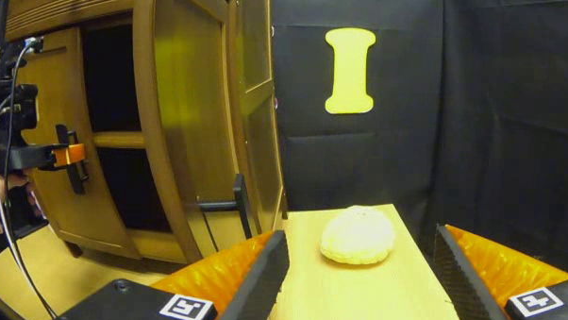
- Is distance camera to the table at (x=362, y=317) smaller than 83 centimeters? Yes or no?
- Yes.
- What's the range from the camera to the point at (x=436, y=29)?
- The depth is 87.9 centimeters.
- Compare the point at (x=137, y=30) with the point at (x=338, y=24): which one is closer to the camera?
- That would be the point at (x=137, y=30).
- distance camera the point at (x=533, y=48)
- Depth: 53.6 centimeters.
- From the camera, how far is the point at (x=152, y=86)?
- The point at (x=152, y=86) sits about 14.3 centimeters away.
- Quick one: the point at (x=302, y=166) nearer the lens than the point at (x=155, y=141)? Yes or no?
- No.
- The point at (x=533, y=48) is how far from the table at (x=362, y=317)?
- The distance is about 83.4 centimeters.
- What is the direct line distance between the point at (x=152, y=86) and the point at (x=436, y=29)?
- It's about 106.5 centimeters.
